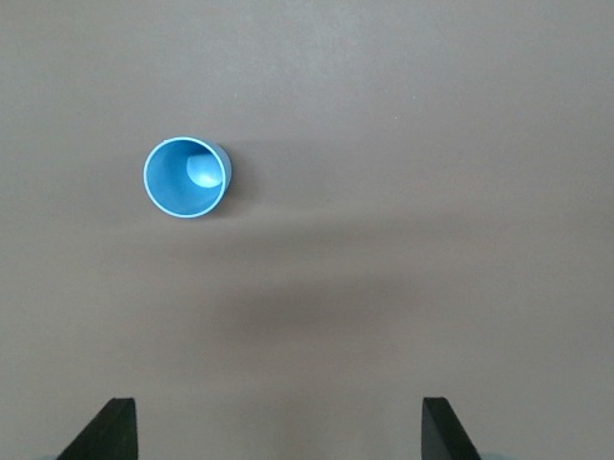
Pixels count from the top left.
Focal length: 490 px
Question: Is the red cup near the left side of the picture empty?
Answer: The cup on the left is blue, not red, and it looks empty.

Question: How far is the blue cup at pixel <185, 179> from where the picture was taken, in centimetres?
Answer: Maybe 56.4 centimetres.

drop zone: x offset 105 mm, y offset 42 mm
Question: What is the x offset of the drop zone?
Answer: The x offset of the drop zone is 105 mm.

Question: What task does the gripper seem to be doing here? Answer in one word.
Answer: Grasping

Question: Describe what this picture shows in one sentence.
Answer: A single blue cup sits on a plain grey surface, seen from above, with two dark gripper fingers at the bottom edge.

